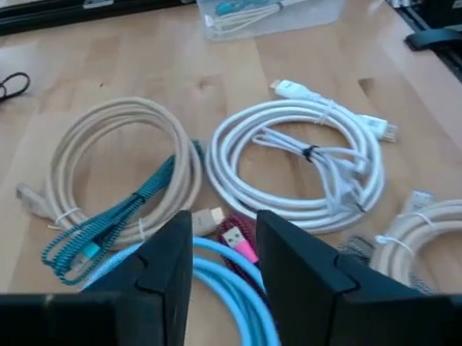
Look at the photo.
Query: which way does the white coil at (302, 165) move in the image to get to the pink plug at (237, 244), up or down?
Result: Down
Query: Is the beige coil at (121, 165) at a distance of at most 30 cm from the gripper's fingertips, in a straight line? Return a boolean.
Result: True
Query: How should the gripper move laterally to back off from the white coil at (302, 165): to the right or to the left?
Result: Left
Query: The pink plug at (237, 244) is the destination. Which way should the beige coil at (121, 165) be pushed: left or right?
Result: Right
